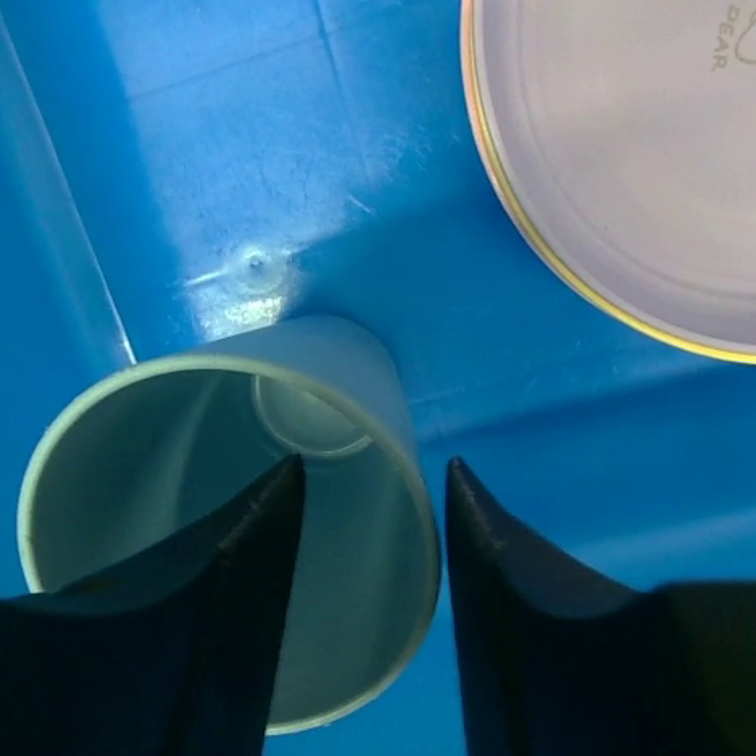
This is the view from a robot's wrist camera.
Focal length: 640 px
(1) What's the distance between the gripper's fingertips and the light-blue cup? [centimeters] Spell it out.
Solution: Seven centimetres.
